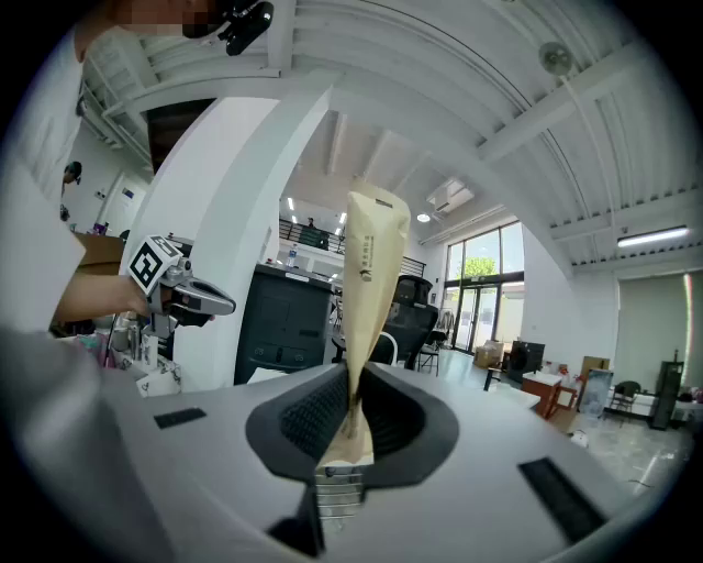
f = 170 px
### Give a pixel on the tall beige tube, and its distance along the optical axis in meters.
x=371, y=264, 0.11 metres

